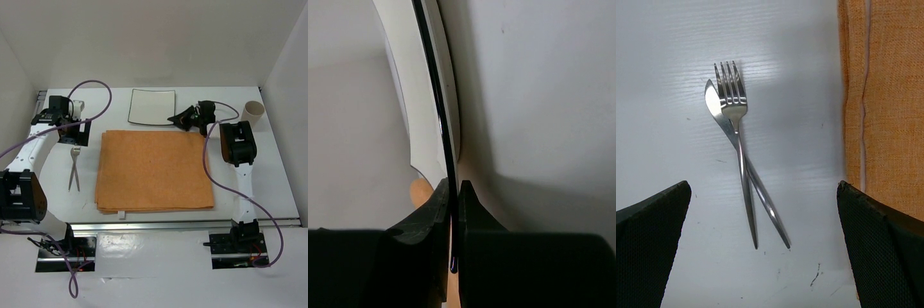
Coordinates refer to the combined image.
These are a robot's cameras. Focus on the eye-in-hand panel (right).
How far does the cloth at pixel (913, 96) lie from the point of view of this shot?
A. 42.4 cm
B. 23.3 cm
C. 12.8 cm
B

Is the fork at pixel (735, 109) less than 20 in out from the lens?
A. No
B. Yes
B

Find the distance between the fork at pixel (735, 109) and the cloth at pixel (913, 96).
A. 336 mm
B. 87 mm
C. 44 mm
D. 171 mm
D

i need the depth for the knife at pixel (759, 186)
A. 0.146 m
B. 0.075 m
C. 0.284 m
C

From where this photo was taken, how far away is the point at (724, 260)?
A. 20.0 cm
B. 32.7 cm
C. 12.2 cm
B

